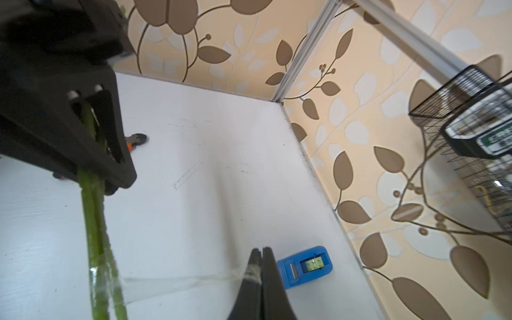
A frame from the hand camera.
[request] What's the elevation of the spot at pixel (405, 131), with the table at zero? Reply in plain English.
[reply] The spot at pixel (405, 131) is 10.7 inches above the table.
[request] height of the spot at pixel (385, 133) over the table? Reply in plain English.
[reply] The spot at pixel (385, 133) is 9.4 inches above the table.
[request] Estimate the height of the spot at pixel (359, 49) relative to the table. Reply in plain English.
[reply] Relative to the table, the height of the spot at pixel (359, 49) is 12.9 inches.
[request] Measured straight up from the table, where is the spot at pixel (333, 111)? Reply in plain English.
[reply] Measured up from the table, the spot at pixel (333, 111) is at 6.4 inches.
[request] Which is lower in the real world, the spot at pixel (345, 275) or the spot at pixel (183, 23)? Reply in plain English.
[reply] Of the spot at pixel (345, 275) and the spot at pixel (183, 23), the spot at pixel (345, 275) is lower.
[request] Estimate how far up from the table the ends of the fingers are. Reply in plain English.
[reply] To bring its tips level with the table, the hand must descend 11.6 inches.
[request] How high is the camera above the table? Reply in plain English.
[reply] The lens's height over the table is 15.3 inches.
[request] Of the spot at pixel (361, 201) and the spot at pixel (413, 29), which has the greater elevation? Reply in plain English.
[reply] Of the spot at pixel (361, 201) and the spot at pixel (413, 29), the spot at pixel (413, 29) is higher.
